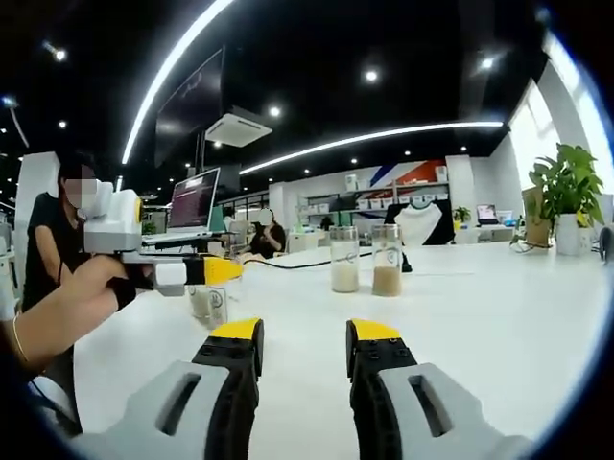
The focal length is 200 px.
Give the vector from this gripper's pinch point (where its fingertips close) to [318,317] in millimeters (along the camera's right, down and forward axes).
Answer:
(8, 67, 134)

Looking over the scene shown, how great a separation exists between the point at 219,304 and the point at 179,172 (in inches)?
217.98

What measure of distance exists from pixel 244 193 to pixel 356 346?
614.1cm

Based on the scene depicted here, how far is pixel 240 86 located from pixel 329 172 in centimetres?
377.9

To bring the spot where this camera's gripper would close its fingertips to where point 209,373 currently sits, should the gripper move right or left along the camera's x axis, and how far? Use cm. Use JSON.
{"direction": "left", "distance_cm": 4.6}

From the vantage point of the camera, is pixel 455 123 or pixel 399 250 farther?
pixel 455 123

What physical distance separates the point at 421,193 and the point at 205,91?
5.062 meters

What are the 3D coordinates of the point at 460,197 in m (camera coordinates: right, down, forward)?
(3.752, -0.764, 3.724)

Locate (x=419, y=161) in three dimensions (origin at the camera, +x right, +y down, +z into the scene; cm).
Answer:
(309.1, -182.9, 455.0)

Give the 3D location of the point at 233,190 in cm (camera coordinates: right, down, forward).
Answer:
(-73.0, -41.1, 198.4)

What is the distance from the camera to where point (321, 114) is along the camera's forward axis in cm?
320.6

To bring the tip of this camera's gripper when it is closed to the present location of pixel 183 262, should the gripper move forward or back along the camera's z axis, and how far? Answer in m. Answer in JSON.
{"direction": "forward", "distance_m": 0.037}

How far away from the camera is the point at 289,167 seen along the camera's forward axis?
217.73 inches

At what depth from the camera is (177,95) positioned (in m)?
0.660

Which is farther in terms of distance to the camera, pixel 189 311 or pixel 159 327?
pixel 189 311

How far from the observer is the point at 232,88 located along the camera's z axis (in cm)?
223.3

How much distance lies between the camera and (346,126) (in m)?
3.681

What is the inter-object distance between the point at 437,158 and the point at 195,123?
18.236 feet

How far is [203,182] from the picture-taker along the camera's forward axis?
2.315 feet

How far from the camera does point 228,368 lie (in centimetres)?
6.0

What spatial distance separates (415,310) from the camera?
23.8 cm

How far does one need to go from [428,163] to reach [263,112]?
4.219 m

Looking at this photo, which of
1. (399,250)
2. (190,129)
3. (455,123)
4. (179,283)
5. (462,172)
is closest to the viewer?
(179,283)

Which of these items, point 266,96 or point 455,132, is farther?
point 455,132

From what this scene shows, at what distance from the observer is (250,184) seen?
574.4 cm

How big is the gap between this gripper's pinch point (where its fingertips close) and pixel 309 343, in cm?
9.5

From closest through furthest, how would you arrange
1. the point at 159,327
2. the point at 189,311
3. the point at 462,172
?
the point at 159,327, the point at 189,311, the point at 462,172
